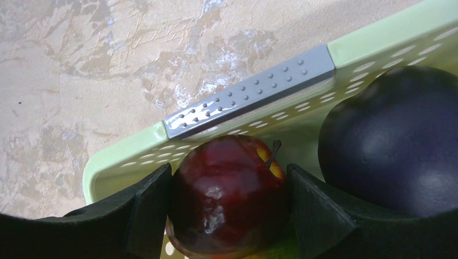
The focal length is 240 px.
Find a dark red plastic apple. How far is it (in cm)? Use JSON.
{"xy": [229, 210], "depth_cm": 10.7}
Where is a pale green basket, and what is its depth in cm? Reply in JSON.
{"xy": [412, 38], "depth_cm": 8.1}
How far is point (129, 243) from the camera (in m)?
0.085
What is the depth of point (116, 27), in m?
0.228
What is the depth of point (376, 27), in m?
0.083
